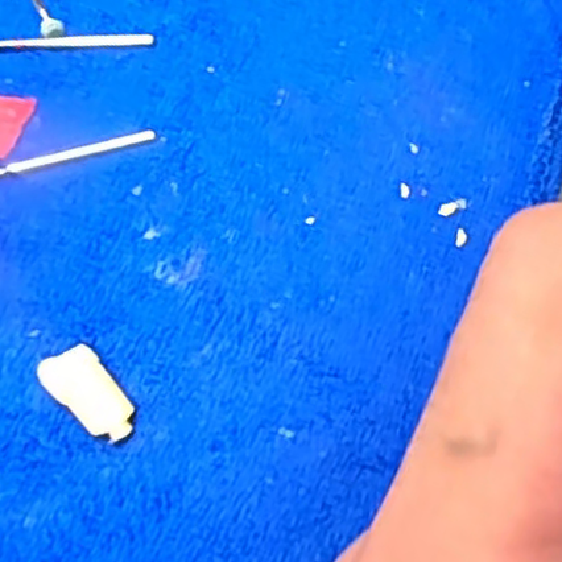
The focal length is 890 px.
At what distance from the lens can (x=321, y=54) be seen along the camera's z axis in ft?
0.630

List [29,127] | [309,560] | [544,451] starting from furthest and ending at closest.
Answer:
[29,127], [309,560], [544,451]

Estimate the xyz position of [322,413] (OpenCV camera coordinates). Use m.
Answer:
(0.008, 0.023, 0.167)

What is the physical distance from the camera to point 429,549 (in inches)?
3.61

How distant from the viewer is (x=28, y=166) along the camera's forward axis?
7.28 inches

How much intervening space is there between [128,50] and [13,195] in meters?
0.040

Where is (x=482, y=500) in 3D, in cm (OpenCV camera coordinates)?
(2.0, 2.1, 9.0)

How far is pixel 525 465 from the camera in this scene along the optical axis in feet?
0.294

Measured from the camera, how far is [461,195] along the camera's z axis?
0.589ft

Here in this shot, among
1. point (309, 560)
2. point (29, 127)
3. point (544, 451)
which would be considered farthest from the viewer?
point (29, 127)

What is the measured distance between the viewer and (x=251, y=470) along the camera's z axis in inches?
6.49

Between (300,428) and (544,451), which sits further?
(300,428)

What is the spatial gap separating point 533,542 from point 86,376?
9.8 cm

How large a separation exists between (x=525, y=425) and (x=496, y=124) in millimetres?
107

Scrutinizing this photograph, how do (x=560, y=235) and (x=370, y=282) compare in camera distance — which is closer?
(x=560, y=235)

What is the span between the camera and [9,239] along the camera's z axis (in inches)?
7.11

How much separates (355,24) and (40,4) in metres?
0.072

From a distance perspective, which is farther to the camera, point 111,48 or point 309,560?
point 111,48

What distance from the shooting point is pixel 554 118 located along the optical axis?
0.177 m

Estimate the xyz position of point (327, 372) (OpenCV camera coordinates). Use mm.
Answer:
(9, 16, 169)

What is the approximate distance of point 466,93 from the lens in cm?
18.7

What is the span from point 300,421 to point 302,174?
49mm

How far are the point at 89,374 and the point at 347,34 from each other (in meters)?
0.090
